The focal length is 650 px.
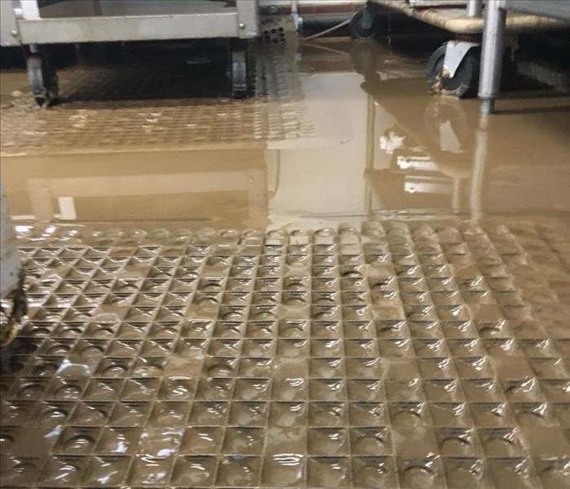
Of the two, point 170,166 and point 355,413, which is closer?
point 355,413

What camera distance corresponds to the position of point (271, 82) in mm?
2744

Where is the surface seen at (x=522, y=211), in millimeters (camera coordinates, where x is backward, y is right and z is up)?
(-1346, 489, 69)

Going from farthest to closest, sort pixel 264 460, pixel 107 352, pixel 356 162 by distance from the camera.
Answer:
pixel 356 162 > pixel 107 352 > pixel 264 460

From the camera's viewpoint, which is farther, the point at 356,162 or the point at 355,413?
the point at 356,162

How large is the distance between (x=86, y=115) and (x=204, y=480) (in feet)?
5.90

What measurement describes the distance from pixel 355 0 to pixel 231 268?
11.2 feet

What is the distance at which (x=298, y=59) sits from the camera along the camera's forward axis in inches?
133

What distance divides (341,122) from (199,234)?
911mm

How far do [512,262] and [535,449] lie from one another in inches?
18.4

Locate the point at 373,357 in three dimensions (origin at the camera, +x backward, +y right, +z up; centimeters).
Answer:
(-89, 12, -16)

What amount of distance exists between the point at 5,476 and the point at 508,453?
558 millimetres

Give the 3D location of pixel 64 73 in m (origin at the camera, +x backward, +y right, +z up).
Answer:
(-3.12, -1.06, 0.81)

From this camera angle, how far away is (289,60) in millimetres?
3336

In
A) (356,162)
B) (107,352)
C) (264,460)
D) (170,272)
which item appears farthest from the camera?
(356,162)

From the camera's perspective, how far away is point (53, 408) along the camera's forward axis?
81cm

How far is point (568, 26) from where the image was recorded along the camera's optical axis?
1983 millimetres

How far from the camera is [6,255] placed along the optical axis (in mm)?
853

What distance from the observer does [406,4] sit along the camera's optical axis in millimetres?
2715

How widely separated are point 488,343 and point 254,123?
1.32 meters

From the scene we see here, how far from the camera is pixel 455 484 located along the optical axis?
692 millimetres

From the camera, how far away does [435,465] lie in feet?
2.34

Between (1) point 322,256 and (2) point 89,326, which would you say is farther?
(1) point 322,256
